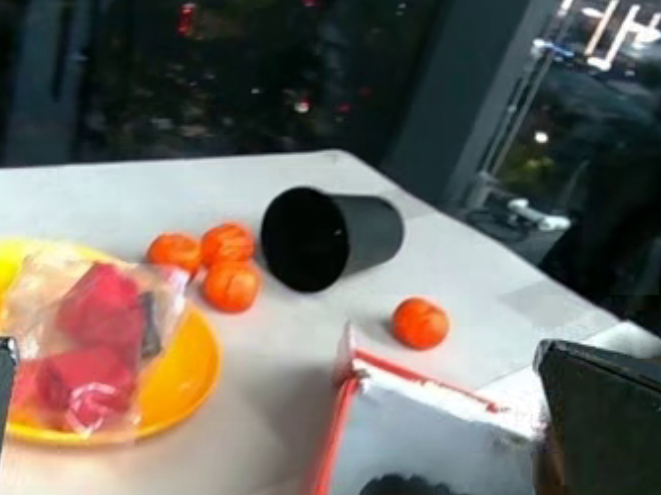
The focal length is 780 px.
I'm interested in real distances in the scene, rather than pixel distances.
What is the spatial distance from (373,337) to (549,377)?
48.7 centimetres

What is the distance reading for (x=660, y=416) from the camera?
0.08 meters

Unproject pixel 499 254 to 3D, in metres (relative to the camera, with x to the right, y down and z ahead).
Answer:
(0.175, 0.009, 0.862)

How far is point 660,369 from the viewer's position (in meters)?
0.09

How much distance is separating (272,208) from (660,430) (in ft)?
1.83

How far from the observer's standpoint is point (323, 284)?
2.016 feet

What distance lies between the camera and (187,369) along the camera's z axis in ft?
1.47

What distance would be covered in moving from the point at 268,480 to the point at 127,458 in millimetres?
77

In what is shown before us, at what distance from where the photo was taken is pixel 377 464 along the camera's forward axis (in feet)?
1.22

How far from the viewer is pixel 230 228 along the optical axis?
603 mm

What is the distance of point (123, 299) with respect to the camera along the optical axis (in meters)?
0.42

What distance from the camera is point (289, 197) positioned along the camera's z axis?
627 millimetres

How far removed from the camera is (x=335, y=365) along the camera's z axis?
1.673 ft

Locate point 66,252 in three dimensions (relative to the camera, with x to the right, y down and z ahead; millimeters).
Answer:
(-166, 2, 474)

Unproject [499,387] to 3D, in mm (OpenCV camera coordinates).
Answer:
(125, 105, 597)
